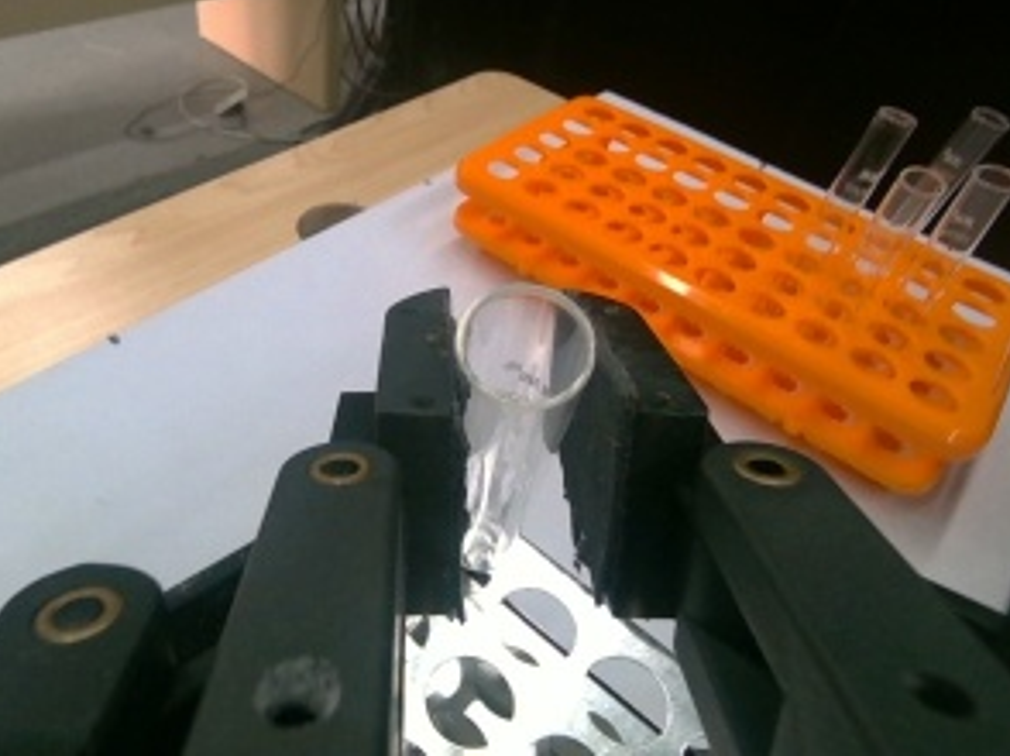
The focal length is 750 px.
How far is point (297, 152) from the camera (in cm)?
48.0
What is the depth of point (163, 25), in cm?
221.7
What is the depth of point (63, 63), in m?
1.985
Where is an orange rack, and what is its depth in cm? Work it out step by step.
Location: (630, 214)
Edges: (479, 150), (999, 410)
Size in pixels = sqrt((999 - 479)^2 + (410 - 150)^2) = 581 px
Actual size: about 24.1 cm
Distance from the camera = focal length * actual size / size in pixels = 750 * 24.1 / 581 = 31.1 cm
